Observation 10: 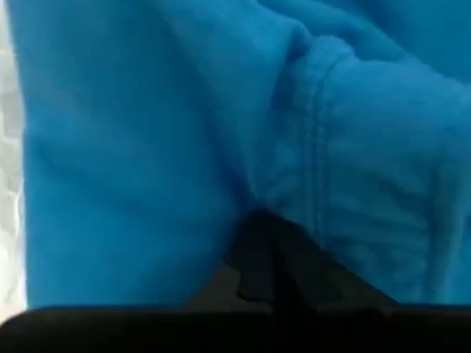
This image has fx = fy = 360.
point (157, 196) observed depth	4.5 in
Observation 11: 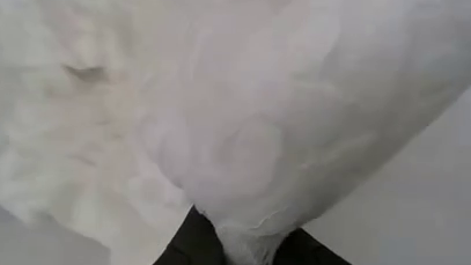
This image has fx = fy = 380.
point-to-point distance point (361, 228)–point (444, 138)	2.7 in
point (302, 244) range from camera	2.9 in
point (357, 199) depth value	9.2 in
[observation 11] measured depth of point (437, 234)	8.7 in
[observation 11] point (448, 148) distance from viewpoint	8.7 in
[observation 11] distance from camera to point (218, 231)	3.1 in
